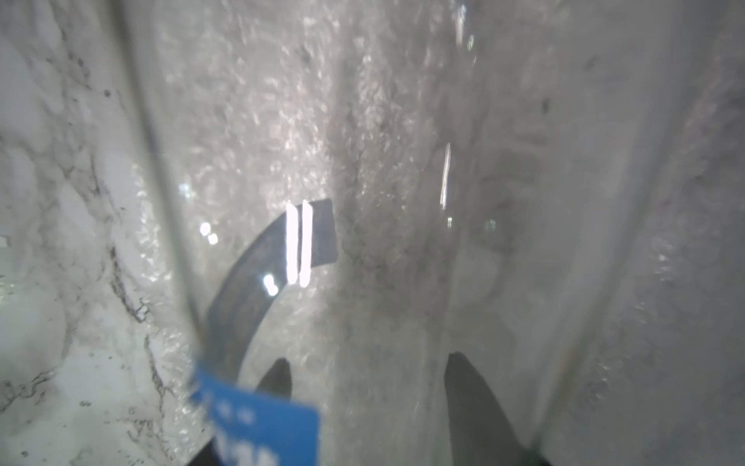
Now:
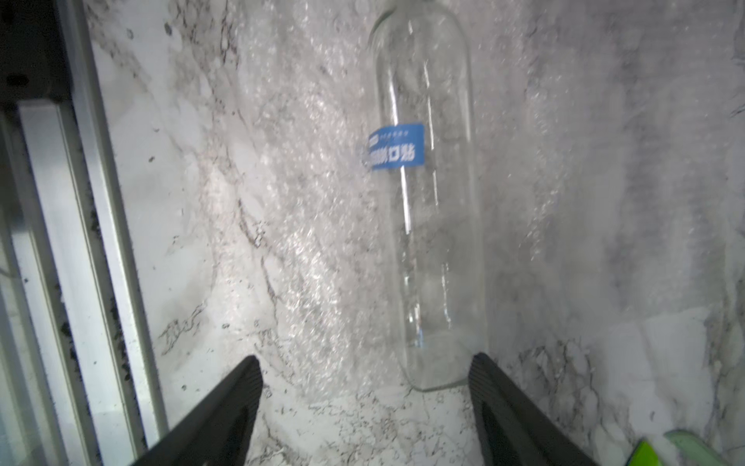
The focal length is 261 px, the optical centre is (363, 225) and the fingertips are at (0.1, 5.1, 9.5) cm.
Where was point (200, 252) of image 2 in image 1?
[43, 308]
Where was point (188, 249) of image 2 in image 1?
[22, 298]
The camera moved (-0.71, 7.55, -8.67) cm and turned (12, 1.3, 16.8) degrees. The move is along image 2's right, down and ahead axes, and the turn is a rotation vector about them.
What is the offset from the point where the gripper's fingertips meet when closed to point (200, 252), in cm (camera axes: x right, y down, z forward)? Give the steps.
In image 1: (43, 308)
Lens distortion: small
Without the rotation = (43, 308) rotated by (-12, -1.3, -16.8) degrees = (33, 488)
Disparity in y = 488 - 252 = 236 px
Pixels from centre = 488 - 225 = 263 px
Depth = (focal length · move down - pixels from centre · move ahead) / disparity = (261 · 7.55 - 263 · (-8.67)) / 236 = (1970.55 - (-2280.21)) / 236 = 4250.76 / 236 = 18.0 cm
Right of the camera ≈ -11.2 cm
Down from the camera ≈ 1.7 cm
Offset = (right, down, depth) - fingertips = (-11.2, 1.7, 18.0) - (0.1, 5.1, 9.5) = (-11.3, -3.4, 8.5) cm
Between the fingers? no
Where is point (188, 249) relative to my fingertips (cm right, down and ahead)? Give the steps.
In image 1: (22, 298)
Lens distortion: small
Without the rotation = (22, 298) rotated by (-12, -1.3, -16.8) degrees = (8, 483)
Disparity in y = 483 - 249 = 234 px
Pixels from centre = 483 - 225 = 258 px
Depth = (focal length · move down - pixels from centre · move ahead) / disparity = (261 · 7.55 - 258 · (-8.67)) / 234 = (1970.55 - (-2236.86)) / 234 = 4207.41 / 234 = 18.0 cm
Right of the camera ≈ -12.0 cm
Down from the camera ≈ 1.5 cm
Offset = (right, down, depth) - fingertips = (-12.0, 1.5, 18.0) - (0.1, 5.1, 9.5) = (-12.1, -3.6, 8.5) cm
Between the fingers? no
